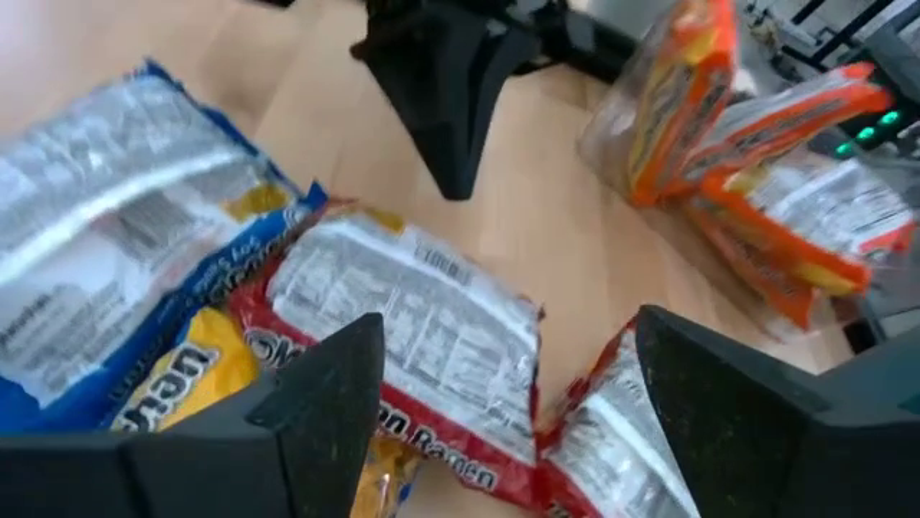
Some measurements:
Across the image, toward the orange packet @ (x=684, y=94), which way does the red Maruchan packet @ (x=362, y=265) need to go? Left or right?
right
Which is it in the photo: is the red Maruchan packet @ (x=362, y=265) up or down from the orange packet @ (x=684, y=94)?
down
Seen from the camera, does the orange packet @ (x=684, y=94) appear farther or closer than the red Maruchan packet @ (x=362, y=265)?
farther
